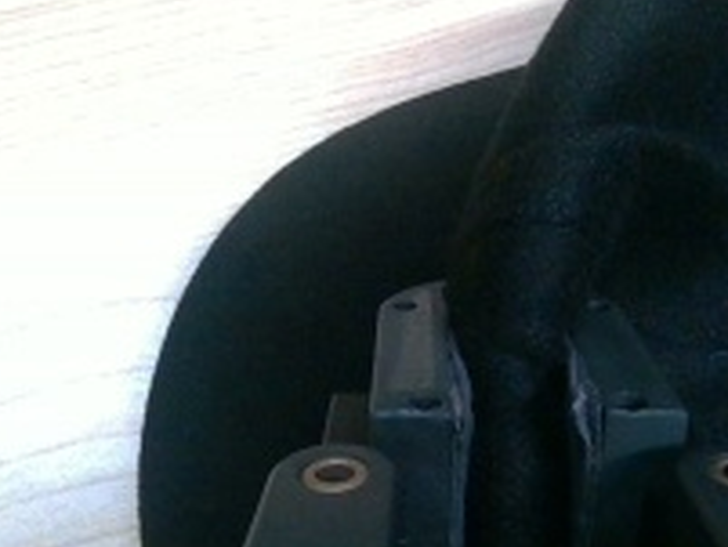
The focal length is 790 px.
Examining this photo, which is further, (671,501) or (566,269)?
(566,269)

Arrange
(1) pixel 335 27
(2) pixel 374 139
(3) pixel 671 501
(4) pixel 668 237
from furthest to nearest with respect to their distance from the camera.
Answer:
(1) pixel 335 27
(2) pixel 374 139
(4) pixel 668 237
(3) pixel 671 501

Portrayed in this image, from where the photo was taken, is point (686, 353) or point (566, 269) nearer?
point (566, 269)

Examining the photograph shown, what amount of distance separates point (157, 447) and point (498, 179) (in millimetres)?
73

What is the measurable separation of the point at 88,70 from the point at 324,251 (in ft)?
0.239

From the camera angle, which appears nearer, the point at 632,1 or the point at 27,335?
the point at 632,1

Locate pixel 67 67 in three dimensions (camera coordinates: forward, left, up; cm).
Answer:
(17.9, 6.4, 4.5)

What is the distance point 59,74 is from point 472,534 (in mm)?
141

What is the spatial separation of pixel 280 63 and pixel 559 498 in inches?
4.96

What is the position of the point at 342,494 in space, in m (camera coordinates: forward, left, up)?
(0.070, 0.002, -0.020)

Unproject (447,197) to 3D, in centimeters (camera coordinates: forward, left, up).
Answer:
(15.2, -1.6, 1.4)

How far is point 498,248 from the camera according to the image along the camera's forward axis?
0.095 meters

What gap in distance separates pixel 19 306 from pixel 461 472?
10.9 centimetres

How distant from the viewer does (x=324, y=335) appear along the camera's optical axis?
140 mm

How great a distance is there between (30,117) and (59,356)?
0.178ft

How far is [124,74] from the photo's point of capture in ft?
0.586

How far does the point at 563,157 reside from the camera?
0.098 m

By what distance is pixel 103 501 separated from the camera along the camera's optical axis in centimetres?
14.2

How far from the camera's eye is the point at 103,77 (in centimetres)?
17.8

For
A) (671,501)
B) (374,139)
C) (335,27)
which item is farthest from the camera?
(335,27)

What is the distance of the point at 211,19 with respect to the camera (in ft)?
0.606

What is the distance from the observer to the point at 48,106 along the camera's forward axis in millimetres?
175

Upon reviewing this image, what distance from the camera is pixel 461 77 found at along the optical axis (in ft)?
0.592
